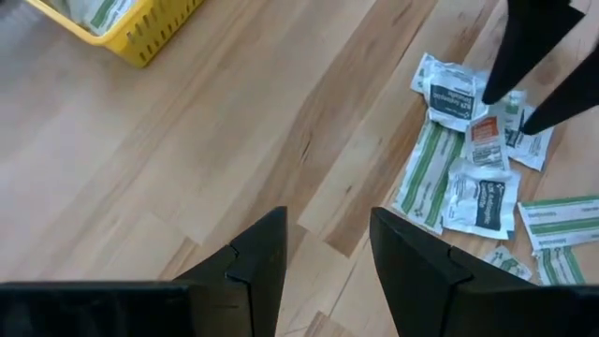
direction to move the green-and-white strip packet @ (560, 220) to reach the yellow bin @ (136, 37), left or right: left
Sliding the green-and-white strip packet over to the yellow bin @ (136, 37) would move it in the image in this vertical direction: up.
